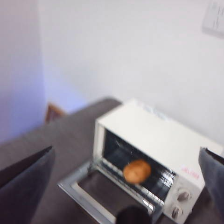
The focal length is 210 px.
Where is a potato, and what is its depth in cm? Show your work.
Position in the image: (137, 171)
Edges: (125, 180), (149, 164)
Apparent size = sqrt((149 - 125)**2 + (180 - 164)**2) = 29 px
Actual size ~ 8.4 cm
Depth = focal length * actual size / apparent size = 210 * 8.4 / 29 = 60.8 cm
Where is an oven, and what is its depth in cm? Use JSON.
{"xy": [159, 135], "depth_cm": 65.2}
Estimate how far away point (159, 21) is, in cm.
83.9
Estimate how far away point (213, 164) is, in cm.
11.4
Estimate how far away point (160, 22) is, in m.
0.838
